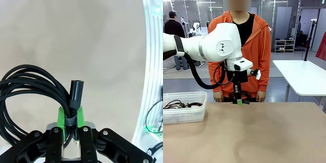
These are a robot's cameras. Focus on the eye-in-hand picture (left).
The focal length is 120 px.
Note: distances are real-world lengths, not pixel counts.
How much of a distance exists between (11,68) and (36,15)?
0.566 feet

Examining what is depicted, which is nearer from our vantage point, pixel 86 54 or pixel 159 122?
pixel 86 54

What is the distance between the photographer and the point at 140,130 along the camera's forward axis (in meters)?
0.628

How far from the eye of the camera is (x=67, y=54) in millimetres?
334

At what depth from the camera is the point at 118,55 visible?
0.353 metres

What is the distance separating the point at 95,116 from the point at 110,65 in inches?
6.84

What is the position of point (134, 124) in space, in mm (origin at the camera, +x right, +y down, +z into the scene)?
(206, 162, 424)

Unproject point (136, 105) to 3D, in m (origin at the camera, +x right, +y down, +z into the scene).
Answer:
(0.199, 0.082, 0.403)

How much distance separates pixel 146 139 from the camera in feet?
1.980

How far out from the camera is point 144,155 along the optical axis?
0.074 metres

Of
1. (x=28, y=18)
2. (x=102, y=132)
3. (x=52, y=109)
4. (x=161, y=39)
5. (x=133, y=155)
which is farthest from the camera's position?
(x=161, y=39)

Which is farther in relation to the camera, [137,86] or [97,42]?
[137,86]

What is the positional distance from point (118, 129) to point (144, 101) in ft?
0.852

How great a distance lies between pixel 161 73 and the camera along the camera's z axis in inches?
21.84

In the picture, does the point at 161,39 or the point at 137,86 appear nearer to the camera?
the point at 137,86

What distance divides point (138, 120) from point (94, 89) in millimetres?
410

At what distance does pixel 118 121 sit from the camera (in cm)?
41.1

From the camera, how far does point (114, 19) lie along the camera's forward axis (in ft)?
1.063

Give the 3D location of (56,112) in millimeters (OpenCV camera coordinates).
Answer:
(-77, 97, 374)

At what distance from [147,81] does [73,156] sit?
1.592ft

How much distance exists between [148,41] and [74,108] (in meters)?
0.538

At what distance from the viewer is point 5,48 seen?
306 millimetres

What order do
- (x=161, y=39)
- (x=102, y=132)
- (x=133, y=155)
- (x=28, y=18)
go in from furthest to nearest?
(x=161, y=39) → (x=28, y=18) → (x=102, y=132) → (x=133, y=155)
